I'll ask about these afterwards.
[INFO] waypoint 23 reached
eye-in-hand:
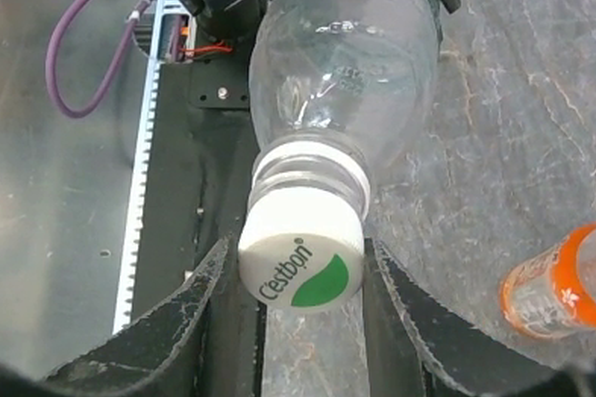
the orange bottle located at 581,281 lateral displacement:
15.7 centimetres right
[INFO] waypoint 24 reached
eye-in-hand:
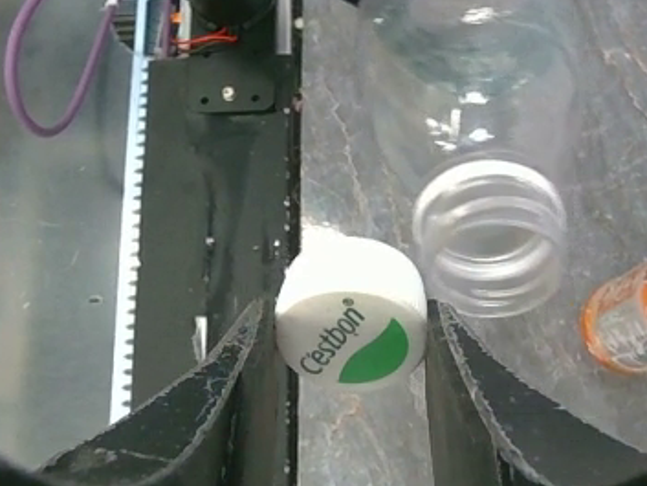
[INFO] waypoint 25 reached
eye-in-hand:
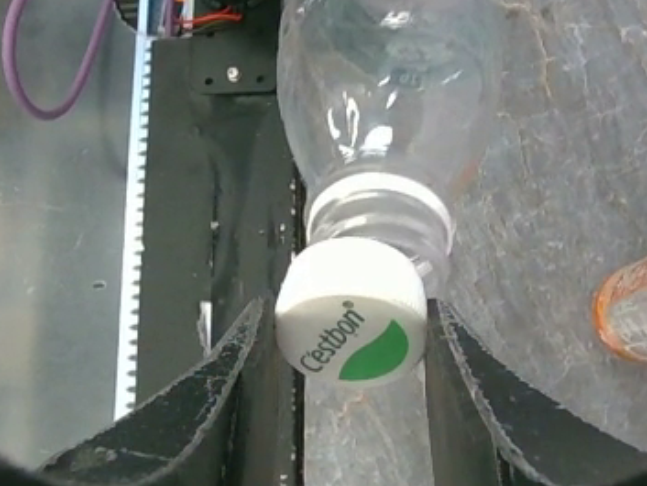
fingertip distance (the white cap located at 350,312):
1.7 centimetres
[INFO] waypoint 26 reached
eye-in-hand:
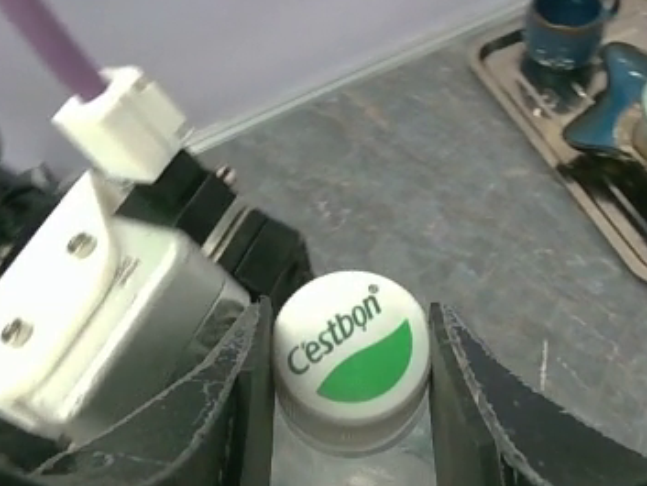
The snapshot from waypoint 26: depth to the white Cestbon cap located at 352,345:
13.5 centimetres
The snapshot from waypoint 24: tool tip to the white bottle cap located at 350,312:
1.6 centimetres
